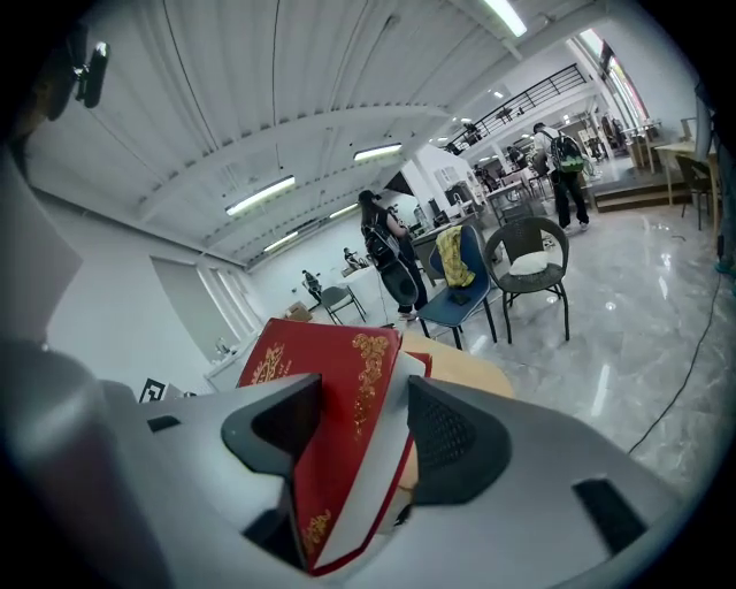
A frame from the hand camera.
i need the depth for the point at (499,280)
970 mm.
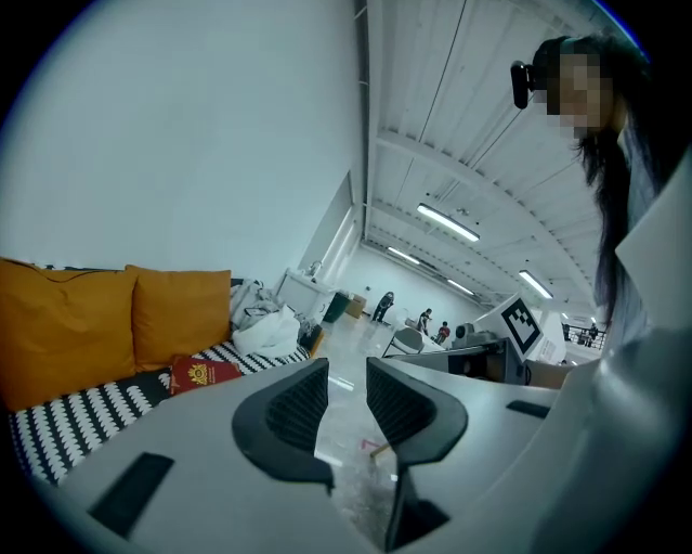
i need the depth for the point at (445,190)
2168 mm.
